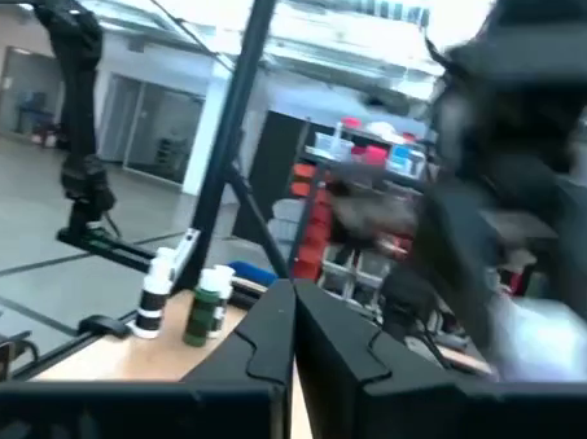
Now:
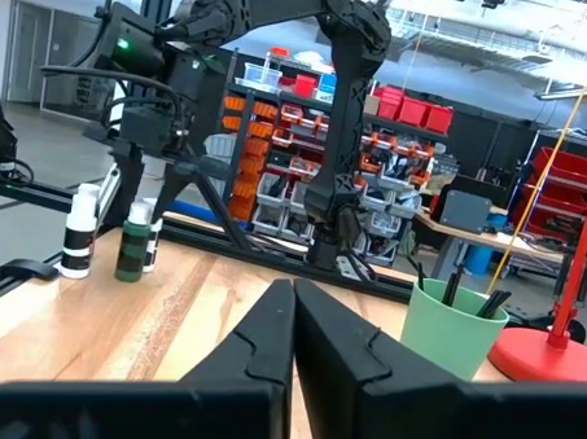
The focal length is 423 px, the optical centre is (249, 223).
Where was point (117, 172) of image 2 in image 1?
[191, 238]
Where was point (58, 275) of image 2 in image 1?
[131, 334]
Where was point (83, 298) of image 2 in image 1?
[151, 359]
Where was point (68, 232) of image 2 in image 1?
[144, 294]
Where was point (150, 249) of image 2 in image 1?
[218, 315]
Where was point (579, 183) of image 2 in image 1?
out of view
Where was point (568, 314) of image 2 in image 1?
out of view
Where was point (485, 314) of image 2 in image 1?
hidden
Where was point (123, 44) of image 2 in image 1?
moved
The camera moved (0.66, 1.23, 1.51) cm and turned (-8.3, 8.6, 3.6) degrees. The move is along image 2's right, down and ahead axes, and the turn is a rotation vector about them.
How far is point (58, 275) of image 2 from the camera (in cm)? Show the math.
Same point in image 1: (131, 334)
Lens distortion: small
Corrected for the turn = (131, 334) rotated by (8.3, -8.6, -3.6) degrees = (69, 284)
Parallax in x = 69 − 58 = 11 px
Pixels from centre = 69 − 249 = -180 px
Depth = (focal length × move right − pixels from centre × move ahead) / parallax = (423 × 0.66 − (-180) × 1.51) / 11 = (279.18 − (-271.8)) / 11 = 550.98 / 11 = 50.1 cm
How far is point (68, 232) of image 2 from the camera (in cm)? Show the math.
Same point in image 1: (144, 294)
Lens distortion: small
Corrected for the turn = (144, 294) rotated by (8.3, -8.6, -3.6) degrees = (79, 243)
Parallax in x = 79 − 68 = 11 px
Pixels from centre = 79 − 249 = -170 px
Depth = (focal length × move right − pixels from centre × move ahead) / parallax = (423 × 0.66 − (-170) × 1.51) / 11 = (279.18 − (-256.7)) / 11 = 535.88 / 11 = 48.7 cm
